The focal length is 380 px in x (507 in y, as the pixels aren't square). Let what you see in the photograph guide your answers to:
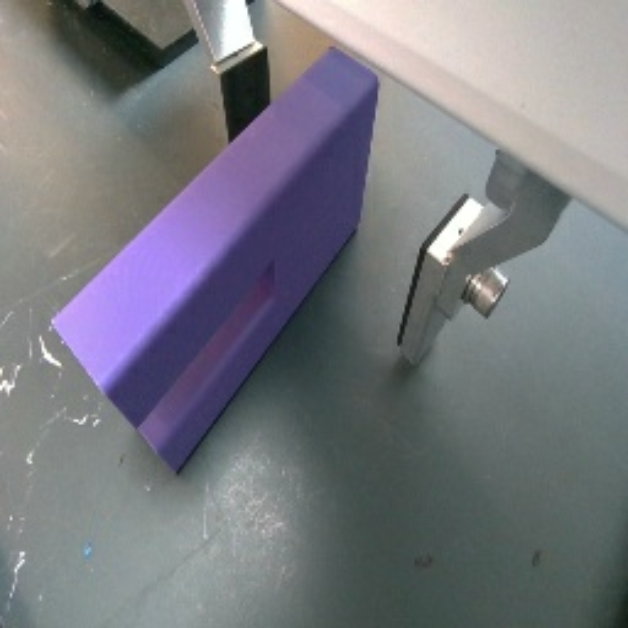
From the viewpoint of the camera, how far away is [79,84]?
0.640ft

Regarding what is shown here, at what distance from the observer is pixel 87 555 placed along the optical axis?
11.1cm

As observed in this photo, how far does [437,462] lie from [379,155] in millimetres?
106

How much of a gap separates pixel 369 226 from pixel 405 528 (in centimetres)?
8.8

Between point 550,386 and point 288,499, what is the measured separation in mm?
96

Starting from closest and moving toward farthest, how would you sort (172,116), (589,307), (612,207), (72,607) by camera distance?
(612,207), (72,607), (589,307), (172,116)

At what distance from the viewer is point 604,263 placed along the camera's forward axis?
0.154 m

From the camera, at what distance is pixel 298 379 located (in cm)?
13.4

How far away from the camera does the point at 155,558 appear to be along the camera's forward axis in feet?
0.365

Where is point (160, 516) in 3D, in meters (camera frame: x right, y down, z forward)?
(-0.044, 0.046, 0.116)

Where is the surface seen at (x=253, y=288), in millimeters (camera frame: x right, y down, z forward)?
(-17, -6, 121)

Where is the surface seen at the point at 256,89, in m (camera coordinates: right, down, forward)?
(-0.021, -0.070, 0.159)

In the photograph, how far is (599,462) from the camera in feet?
0.403

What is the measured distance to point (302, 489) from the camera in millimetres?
119

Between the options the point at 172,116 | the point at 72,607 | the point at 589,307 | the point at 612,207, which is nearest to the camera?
the point at 612,207

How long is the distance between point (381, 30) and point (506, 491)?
0.106 m

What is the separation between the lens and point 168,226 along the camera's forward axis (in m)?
0.092

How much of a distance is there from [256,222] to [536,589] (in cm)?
11.0

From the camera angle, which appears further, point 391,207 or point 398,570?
point 391,207

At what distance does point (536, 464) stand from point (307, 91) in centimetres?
11.3

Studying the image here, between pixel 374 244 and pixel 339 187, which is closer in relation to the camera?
pixel 339 187

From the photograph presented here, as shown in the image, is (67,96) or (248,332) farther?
(67,96)

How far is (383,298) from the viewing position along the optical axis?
5.77 inches
